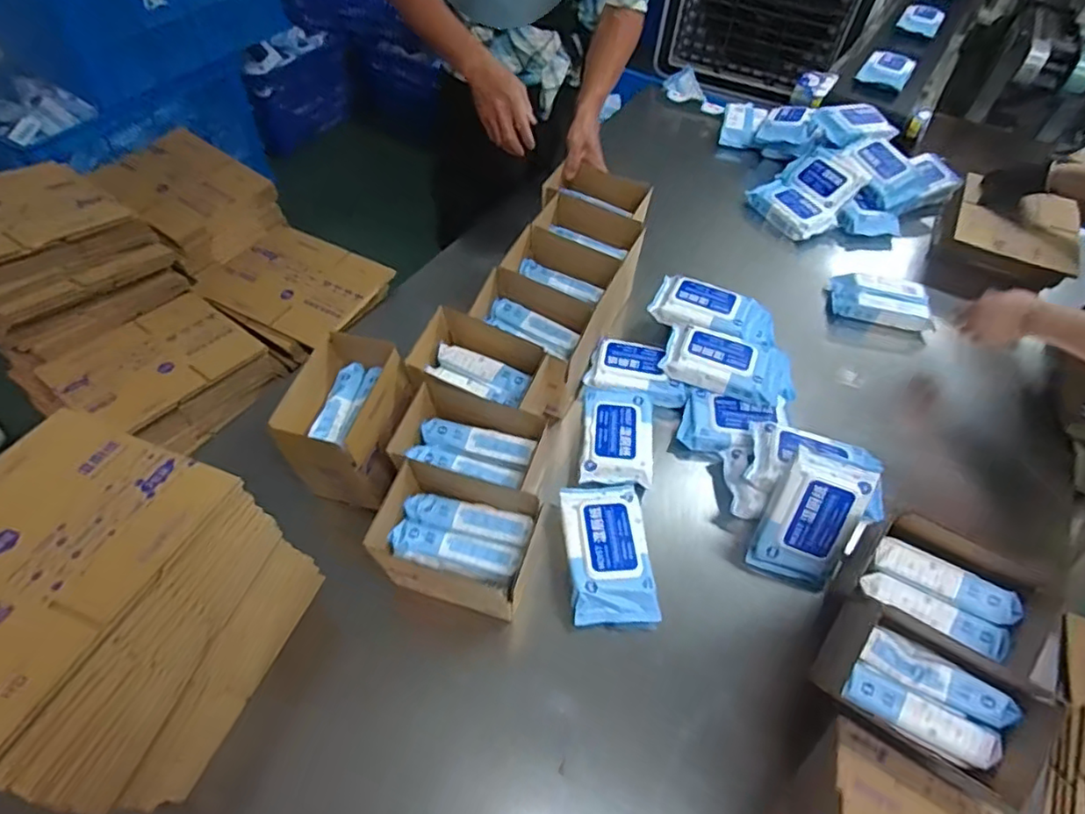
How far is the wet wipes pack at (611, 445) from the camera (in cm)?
87.5
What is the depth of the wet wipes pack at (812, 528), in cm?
76.7
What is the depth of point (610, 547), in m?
0.749
